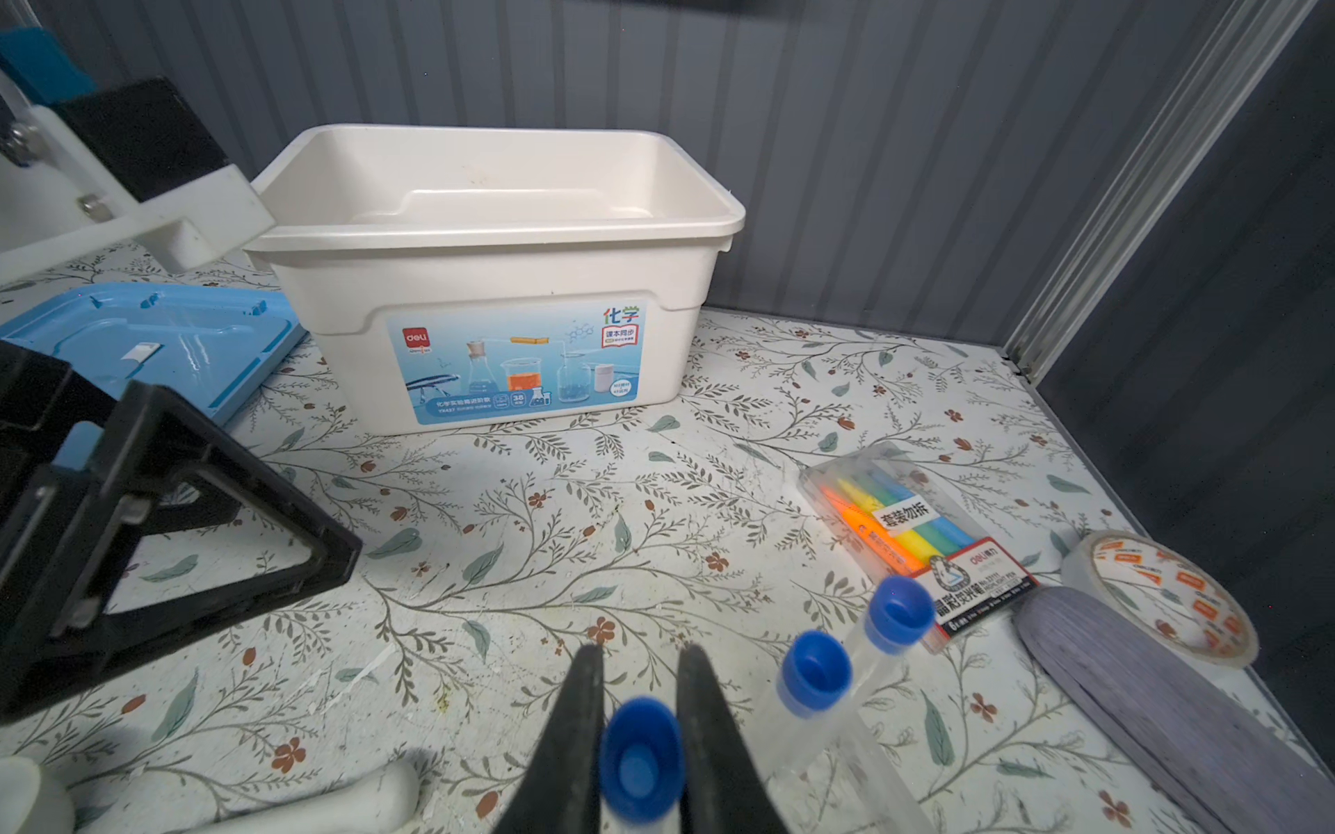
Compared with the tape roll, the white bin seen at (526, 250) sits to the left in the photo.
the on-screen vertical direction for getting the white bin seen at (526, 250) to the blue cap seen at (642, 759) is down
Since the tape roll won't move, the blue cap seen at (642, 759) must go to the right in the image to meet it.
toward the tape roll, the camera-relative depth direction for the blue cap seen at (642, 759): farther
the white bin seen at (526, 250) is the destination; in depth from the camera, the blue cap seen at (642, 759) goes farther
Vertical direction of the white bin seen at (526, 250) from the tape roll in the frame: up
